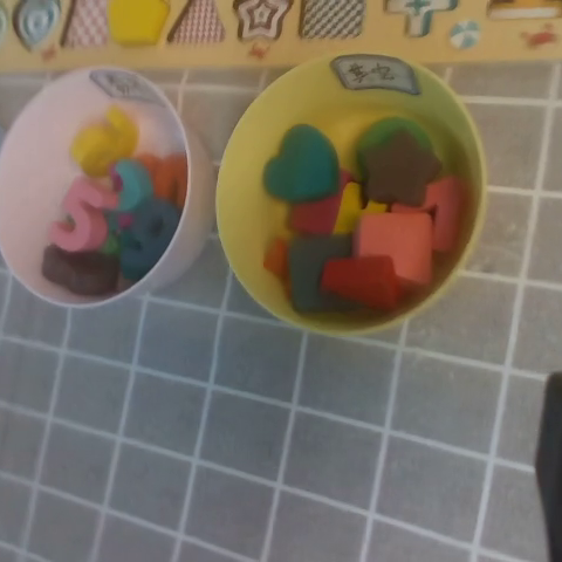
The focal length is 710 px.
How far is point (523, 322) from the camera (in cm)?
31.7
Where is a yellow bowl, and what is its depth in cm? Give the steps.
Position in the image: (337, 94)
Endpoints: (351, 55), (351, 334)
Apparent span = 334 − 55 = 279 px
Physical span ≈ 12.4 cm
Distance from the camera = focal length × physical span / apparent span = 710 × 12.4 / 279 = 31.6 cm
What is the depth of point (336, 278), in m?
0.308
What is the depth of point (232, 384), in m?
0.368
